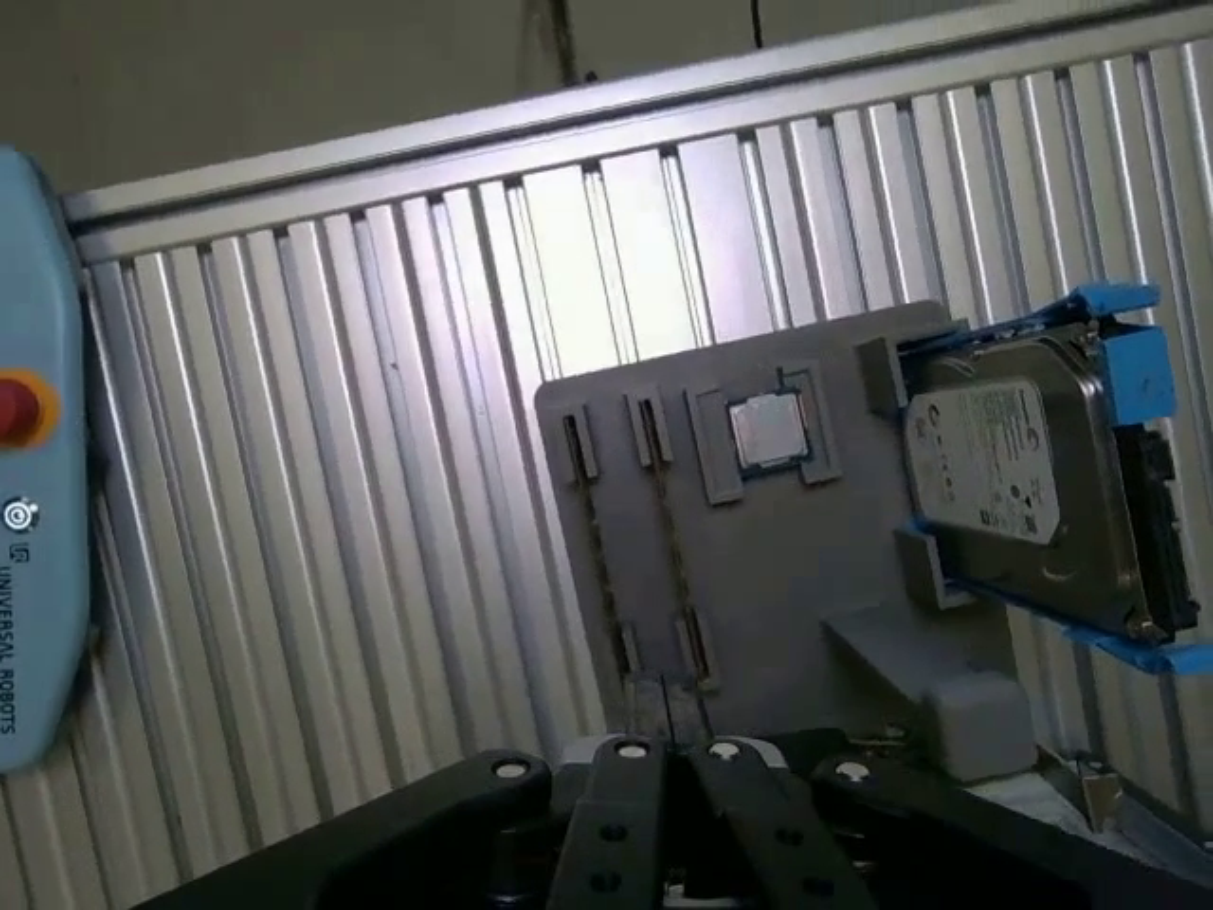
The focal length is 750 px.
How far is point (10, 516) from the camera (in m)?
0.344
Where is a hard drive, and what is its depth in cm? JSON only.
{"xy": [1026, 476], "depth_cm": 26.3}
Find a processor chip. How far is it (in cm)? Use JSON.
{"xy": [768, 433], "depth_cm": 35.5}
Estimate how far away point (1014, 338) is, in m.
0.256
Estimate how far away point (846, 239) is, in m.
0.372
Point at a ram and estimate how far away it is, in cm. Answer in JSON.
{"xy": [601, 548], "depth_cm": 36.7}
